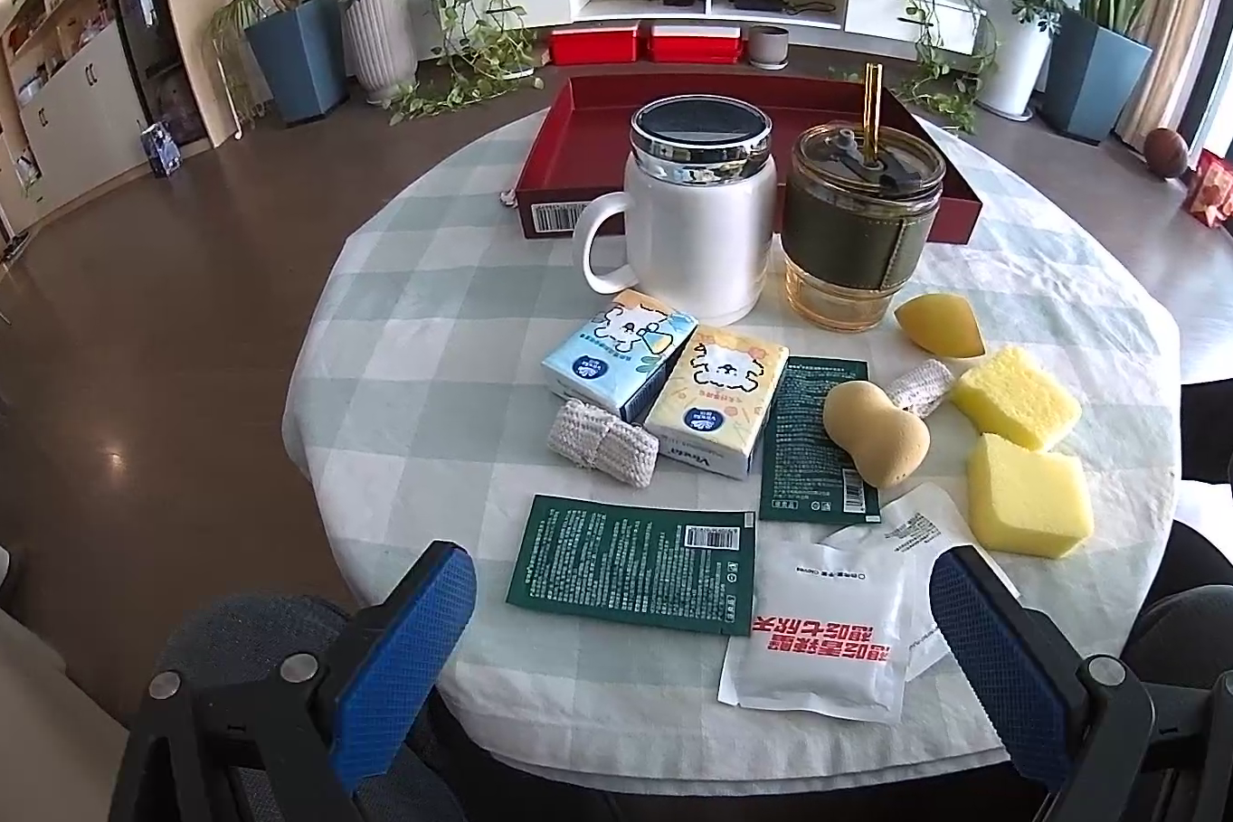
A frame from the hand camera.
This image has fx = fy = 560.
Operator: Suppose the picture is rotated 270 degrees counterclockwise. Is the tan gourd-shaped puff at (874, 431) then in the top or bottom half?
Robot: Bottom
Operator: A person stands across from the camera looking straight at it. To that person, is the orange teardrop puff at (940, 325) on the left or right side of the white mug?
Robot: Left
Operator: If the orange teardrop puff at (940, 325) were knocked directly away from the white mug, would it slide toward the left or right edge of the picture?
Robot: Right
